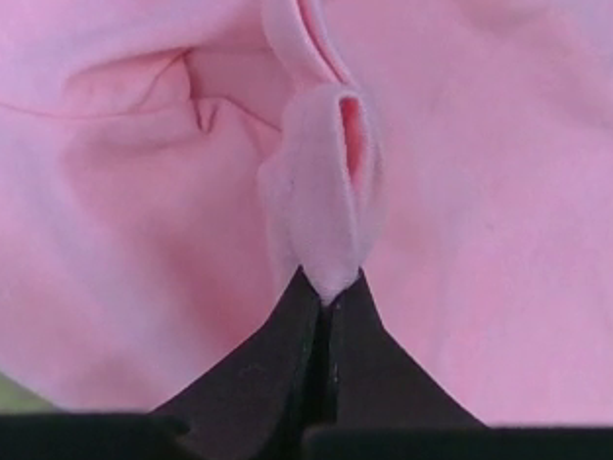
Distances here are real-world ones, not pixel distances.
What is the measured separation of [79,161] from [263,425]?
0.136m

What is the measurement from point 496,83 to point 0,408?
0.532 feet

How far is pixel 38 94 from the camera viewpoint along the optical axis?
0.631ft

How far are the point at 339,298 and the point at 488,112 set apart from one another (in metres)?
0.109

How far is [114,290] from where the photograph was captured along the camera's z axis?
20.3cm

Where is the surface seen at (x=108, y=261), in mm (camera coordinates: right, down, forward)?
(-50, 8, 201)

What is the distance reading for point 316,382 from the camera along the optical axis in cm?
9.6

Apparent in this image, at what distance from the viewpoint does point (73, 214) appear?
7.80 inches

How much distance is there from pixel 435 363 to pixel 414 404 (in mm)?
139

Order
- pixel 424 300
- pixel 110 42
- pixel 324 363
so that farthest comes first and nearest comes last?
1. pixel 424 300
2. pixel 110 42
3. pixel 324 363

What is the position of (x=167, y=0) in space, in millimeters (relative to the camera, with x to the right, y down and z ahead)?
(-35, -58, 195)

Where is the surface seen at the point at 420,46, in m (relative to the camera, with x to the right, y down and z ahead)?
(0.031, -0.050, 0.205)

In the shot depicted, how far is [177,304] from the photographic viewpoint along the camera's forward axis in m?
0.206

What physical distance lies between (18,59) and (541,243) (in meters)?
0.149

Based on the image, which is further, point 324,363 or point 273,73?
point 273,73

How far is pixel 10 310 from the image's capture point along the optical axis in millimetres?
203

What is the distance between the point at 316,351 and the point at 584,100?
145mm

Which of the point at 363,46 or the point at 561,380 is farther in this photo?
the point at 561,380

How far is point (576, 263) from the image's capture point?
22.2cm

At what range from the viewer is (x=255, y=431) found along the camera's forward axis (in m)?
0.074

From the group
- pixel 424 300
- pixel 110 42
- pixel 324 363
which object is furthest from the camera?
pixel 424 300

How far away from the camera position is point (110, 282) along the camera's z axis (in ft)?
0.664

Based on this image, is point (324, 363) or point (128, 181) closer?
point (324, 363)
